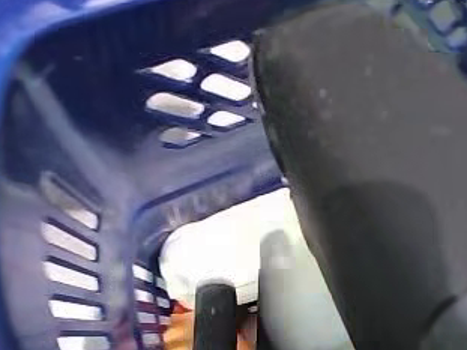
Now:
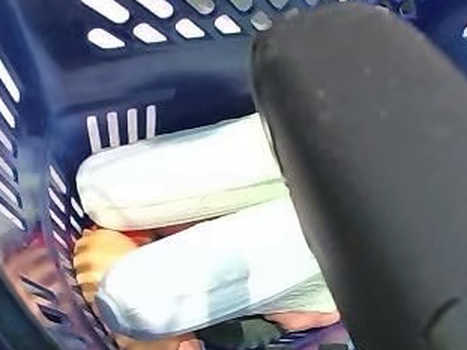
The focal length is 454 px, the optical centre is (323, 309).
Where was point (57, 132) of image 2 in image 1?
[138, 227]
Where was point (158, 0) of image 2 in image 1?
[233, 85]
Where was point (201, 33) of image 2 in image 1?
hidden
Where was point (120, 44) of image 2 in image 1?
[195, 136]
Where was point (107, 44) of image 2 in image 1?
[181, 140]
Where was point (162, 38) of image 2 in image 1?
[240, 118]
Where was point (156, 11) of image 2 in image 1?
[232, 95]
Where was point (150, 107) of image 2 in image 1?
[229, 181]
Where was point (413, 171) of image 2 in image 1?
moved
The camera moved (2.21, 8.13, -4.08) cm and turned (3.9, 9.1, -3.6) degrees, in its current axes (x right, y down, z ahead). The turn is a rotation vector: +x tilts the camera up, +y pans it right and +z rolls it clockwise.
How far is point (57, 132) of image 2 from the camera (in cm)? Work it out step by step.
Same point in image 1: (138, 227)
Lens distortion: small
Corrected for the turn = (138, 227) rotated by (-3.9, -9.1, 3.6) degrees = (55, 239)
Disparity in y = 239 - 132 = 107 px
Pixels from centre = 239 - 309 = -70 px
Depth = (focal length * move down - pixels from centre * move ahead) / disparity = (454 * 8.13 - (-70) * (-4.08)) / 107 = (3691.02 - 285.6) / 107 = 3405.42 / 107 = 31.8 cm
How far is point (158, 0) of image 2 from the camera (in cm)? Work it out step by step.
Same point in image 1: (233, 85)
Lens distortion: small
Corrected for the turn = (233, 85) rotated by (-3.9, -9.1, 3.6) degrees = (173, 106)
Disparity in y = 106 - 0 = 106 px
Pixels from centre = 106 - 309 = -203 px
Depth = (focal length * move down - pixels from centre * move ahead) / disparity = (454 * 8.13 - (-203) * (-4.08)) / 106 = (3691.02 - 828.24) / 106 = 2862.78 / 106 = 27.0 cm
